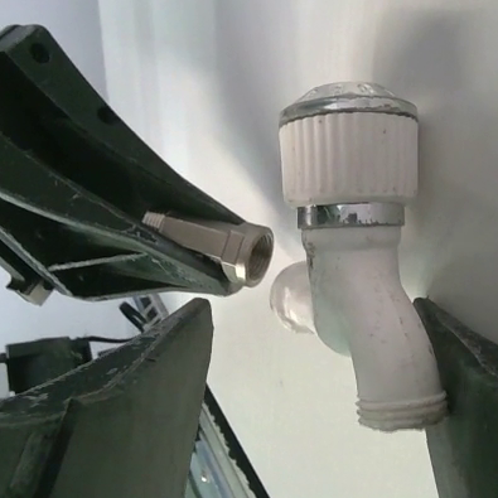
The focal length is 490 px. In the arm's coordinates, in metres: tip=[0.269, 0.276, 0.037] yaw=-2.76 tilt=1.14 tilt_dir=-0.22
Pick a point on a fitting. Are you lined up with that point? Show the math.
Fitting: at (241, 246)
Where the gripper would land, going straight down: (395, 286)
Error right in the image ≈ -0.058 m
Error up in the image ≈ 0.002 m
Image right, in the arm's axes = (cos(yaw), sin(yaw)) = (cos(-2.76), sin(-2.76)) = (-0.928, -0.372)
Image up, in the arm's axes = (-sin(yaw), cos(yaw)) = (0.372, -0.928)
Move = error right · image right + error up · image up = -0.058 · (-0.928, -0.372) + 0.002 · (0.372, -0.928) = (0.055, 0.020) m
Target = tip + move = (0.269, 0.276) + (0.055, 0.020) = (0.324, 0.296) m
Distance to move = √(0.055² + 0.020²) = 0.059 m
Lined up (within 0.02 m)? 0.059 ≥ 0.02, so no
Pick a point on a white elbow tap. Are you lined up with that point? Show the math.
White elbow tap: at (347, 135)
Where the gripper would land, going straight down: (395, 286)
Error right in the image ≈ 0.019 m (measured parallel to the ground, though from here the point appears left of the landing spot)
Error up in the image ≈ 0.053 m
Image right, in the arm's axes = (cos(yaw), sin(yaw)) = (cos(-2.76), sin(-2.76)) = (-0.928, -0.372)
Image up, in the arm's axes = (-sin(yaw), cos(yaw)) = (0.372, -0.928)
Move = error right · image right + error up · image up = 0.019 · (-0.928, -0.372) + 0.053 · (0.372, -0.928) = (0.002, -0.056) m
Target = tip + move = (0.269, 0.276) + (0.002, -0.056) = (0.271, 0.220) m
Distance to move = √(0.002² + (-0.056)²) = 0.056 m
Lined up (within 0.02 m)? 0.056 ≥ 0.02, so no
